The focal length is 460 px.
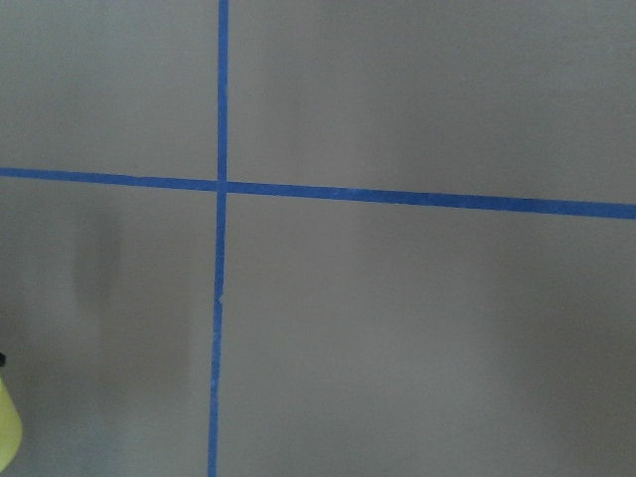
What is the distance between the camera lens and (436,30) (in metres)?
0.338

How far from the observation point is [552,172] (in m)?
0.318

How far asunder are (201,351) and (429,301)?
8.71 inches

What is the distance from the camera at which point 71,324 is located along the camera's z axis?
495 millimetres

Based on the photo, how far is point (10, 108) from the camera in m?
0.504

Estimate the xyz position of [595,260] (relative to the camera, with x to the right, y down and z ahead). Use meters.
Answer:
(0.189, 0.016, 0.312)

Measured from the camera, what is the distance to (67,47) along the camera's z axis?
467 mm

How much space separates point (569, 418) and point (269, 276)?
0.832 ft

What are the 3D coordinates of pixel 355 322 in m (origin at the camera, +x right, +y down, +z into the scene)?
(0.031, 0.071, 0.378)

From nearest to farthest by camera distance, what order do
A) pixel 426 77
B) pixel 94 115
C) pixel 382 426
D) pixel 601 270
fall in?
pixel 601 270, pixel 426 77, pixel 382 426, pixel 94 115

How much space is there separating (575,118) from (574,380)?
0.182 meters

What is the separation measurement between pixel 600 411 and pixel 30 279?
1.836ft

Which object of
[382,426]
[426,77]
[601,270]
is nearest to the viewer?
[601,270]

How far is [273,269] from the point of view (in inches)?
15.81

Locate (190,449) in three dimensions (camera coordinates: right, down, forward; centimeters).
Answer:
(-12.6, 20.9, 45.0)

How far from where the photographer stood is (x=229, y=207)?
41.3 cm

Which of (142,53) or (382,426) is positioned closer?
(382,426)

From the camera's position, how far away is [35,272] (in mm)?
509

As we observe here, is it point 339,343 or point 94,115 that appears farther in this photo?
point 94,115

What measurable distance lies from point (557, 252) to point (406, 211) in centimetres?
11.0

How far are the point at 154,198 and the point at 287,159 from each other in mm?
145

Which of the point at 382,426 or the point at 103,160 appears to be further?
the point at 103,160

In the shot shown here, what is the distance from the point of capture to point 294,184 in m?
0.388
